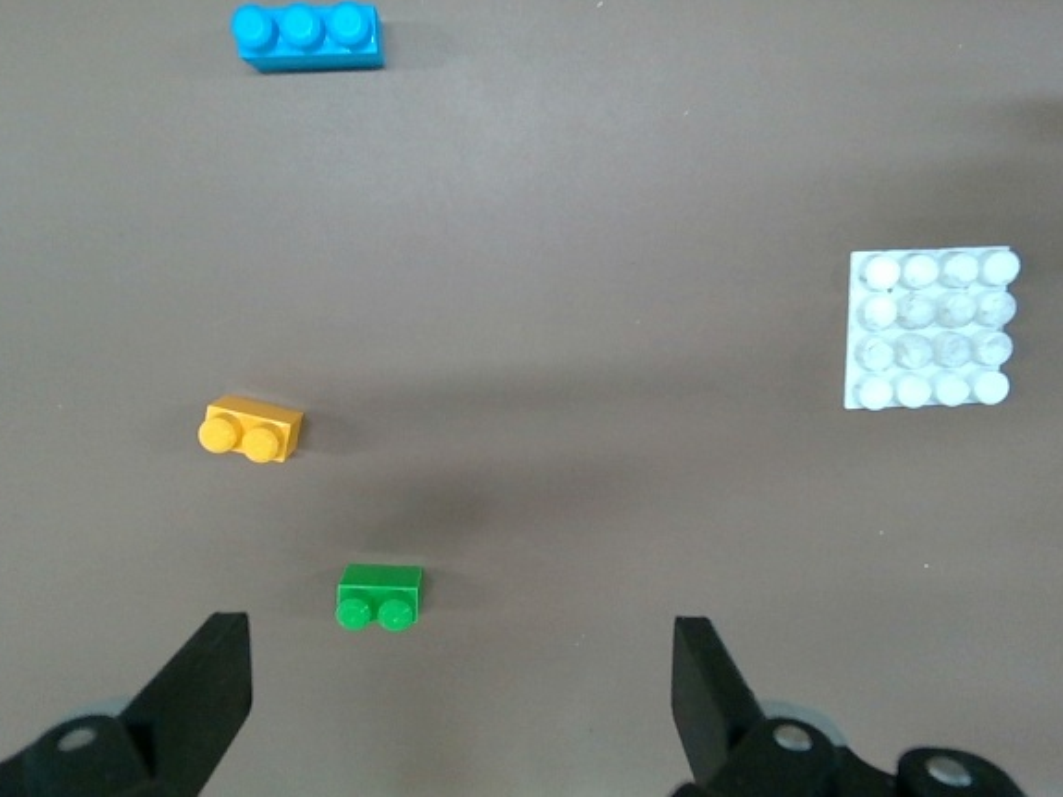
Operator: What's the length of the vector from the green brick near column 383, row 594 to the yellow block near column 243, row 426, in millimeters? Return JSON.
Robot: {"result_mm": 168}
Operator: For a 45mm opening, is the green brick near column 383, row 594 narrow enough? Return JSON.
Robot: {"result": false}
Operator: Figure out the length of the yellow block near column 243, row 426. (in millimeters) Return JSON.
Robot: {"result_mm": 67}
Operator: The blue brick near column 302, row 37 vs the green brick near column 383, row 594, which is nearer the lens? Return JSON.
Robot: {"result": "blue brick"}
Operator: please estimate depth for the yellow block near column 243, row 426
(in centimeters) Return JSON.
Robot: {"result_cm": 52.8}
